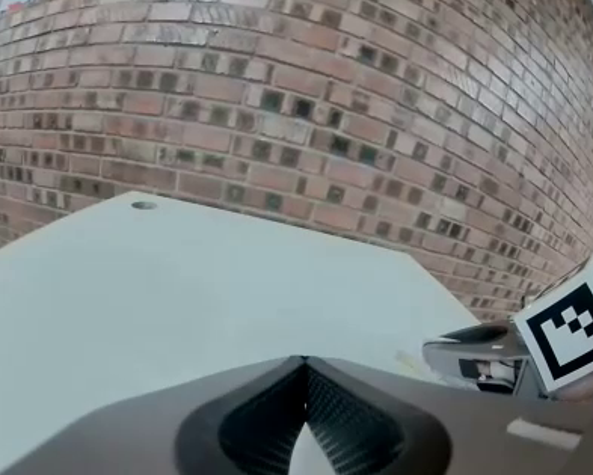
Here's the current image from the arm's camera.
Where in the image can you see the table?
(153, 297)
